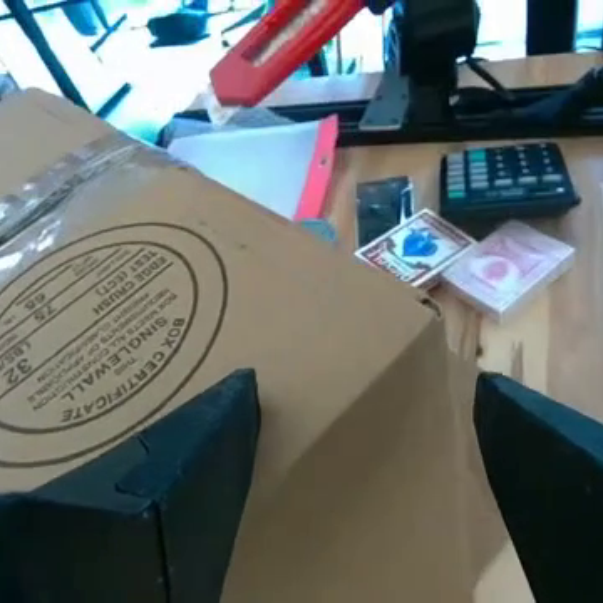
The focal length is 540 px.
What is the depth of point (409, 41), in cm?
53.1
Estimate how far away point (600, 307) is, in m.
0.427
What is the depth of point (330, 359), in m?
0.113
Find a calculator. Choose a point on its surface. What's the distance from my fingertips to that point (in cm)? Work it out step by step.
Where the fingertips would meet: at (369, 400), depth ≈ 11.0 cm
Calculator: at (513, 171), depth ≈ 52.9 cm
Ahead = object depth - fingertip depth = 52.9 - 11.0 = 41.9 cm
Right of the fingertips ≈ 18.0 cm
Down from the fingertips ≈ -15.1 cm
Straight-line distance = √(ahead² + right² + down²) = √(41.9² + 18.0² + (-15.1)²) = 48.0 cm
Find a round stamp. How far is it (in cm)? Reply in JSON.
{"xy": [89, 342], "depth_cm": 13.0}
